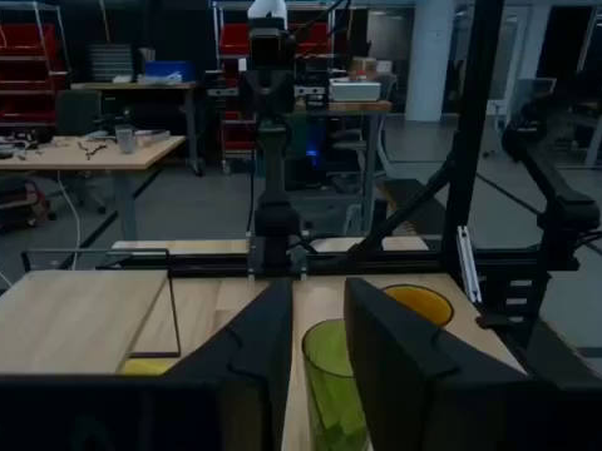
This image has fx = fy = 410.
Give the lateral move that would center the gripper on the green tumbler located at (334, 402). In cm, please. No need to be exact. 3 right
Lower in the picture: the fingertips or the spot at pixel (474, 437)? the spot at pixel (474, 437)
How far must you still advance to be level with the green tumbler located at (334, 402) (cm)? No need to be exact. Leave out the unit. 22
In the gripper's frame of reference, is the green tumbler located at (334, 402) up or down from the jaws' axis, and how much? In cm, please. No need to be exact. 24 down
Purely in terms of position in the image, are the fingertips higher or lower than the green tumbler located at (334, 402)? higher
